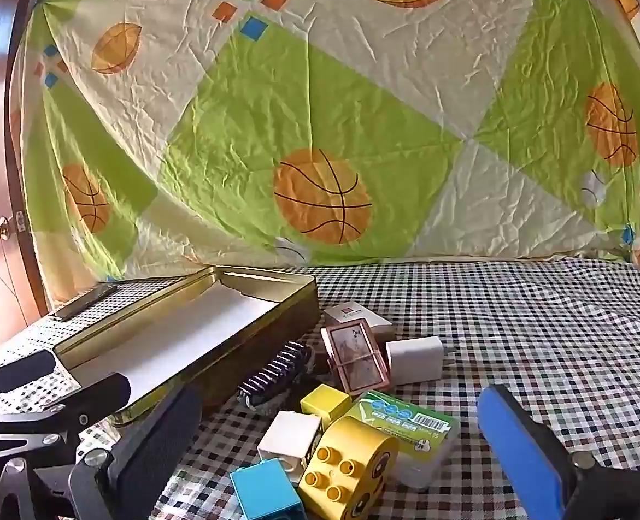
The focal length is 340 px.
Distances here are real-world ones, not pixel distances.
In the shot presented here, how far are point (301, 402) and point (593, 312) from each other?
1.227 feet

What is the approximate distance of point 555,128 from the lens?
42.6 centimetres

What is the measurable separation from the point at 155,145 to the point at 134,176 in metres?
0.091

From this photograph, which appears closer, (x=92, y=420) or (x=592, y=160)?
(x=92, y=420)

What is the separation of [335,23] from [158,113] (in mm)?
338

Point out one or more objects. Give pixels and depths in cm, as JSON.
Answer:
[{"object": "blue brick", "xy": [269, 501], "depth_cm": 14.0}, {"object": "yellow studded brick", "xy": [346, 471], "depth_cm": 14.3}, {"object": "green packet", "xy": [406, 427], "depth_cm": 18.9}, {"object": "small yellow brick", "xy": [327, 402], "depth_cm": 22.1}, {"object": "white charger", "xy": [414, 359], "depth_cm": 25.9}, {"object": "black comb", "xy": [275, 375], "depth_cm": 24.0}]

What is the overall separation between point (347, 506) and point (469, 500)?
8.0cm

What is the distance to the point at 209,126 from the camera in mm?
515

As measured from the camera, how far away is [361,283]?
504mm

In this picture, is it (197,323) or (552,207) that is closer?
(197,323)

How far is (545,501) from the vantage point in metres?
0.050

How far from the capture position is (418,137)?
1.565 feet

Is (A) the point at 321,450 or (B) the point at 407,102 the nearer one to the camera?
(A) the point at 321,450

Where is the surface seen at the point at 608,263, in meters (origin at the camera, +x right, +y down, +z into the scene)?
(0.490, -0.007, 0.418)

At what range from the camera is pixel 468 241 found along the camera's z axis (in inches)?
20.34

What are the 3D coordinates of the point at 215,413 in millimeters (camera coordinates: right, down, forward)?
(-91, 129, 255)

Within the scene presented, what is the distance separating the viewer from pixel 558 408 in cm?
19.9

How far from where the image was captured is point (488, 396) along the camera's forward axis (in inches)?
3.71
